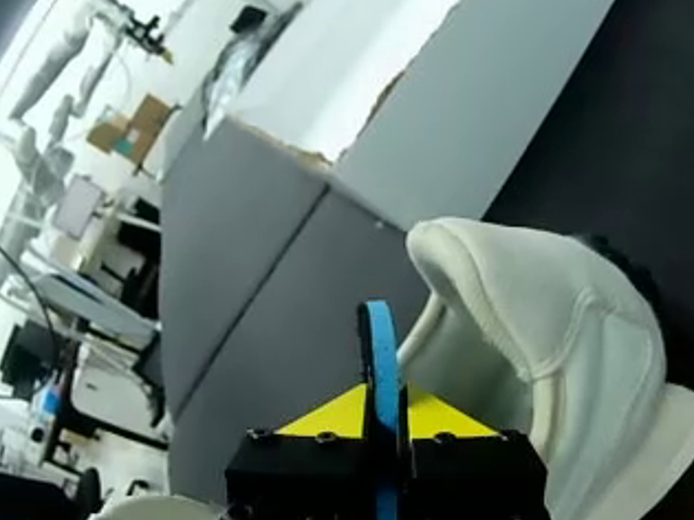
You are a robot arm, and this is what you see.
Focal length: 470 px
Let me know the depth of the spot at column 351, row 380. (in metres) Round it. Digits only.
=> 0.3
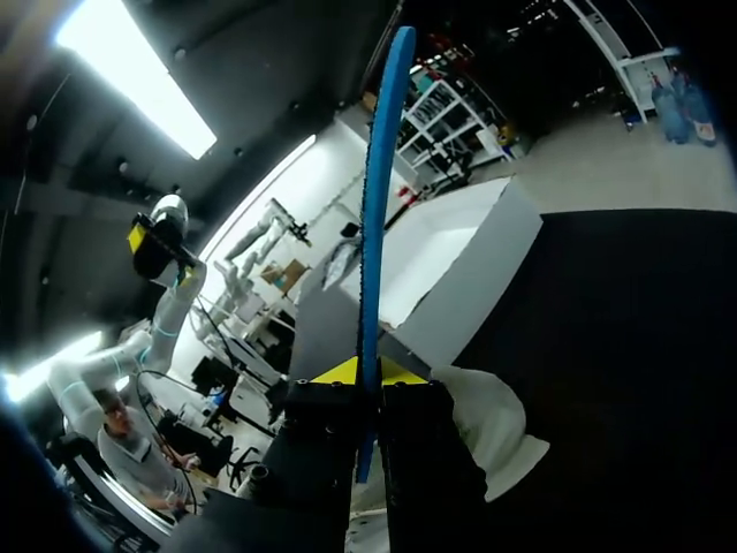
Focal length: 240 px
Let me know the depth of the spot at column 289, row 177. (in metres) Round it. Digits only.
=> 4.4
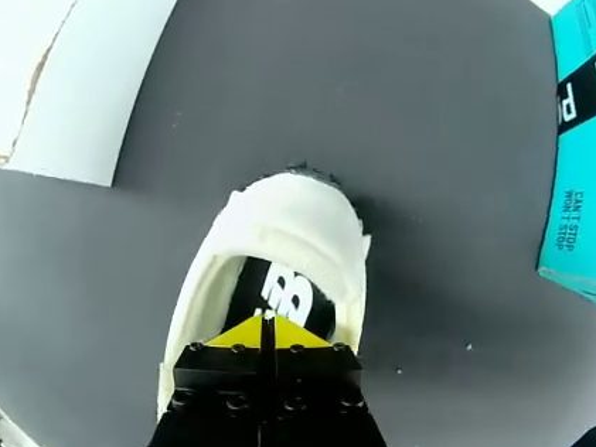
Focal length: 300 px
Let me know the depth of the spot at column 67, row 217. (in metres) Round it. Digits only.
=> 0.2
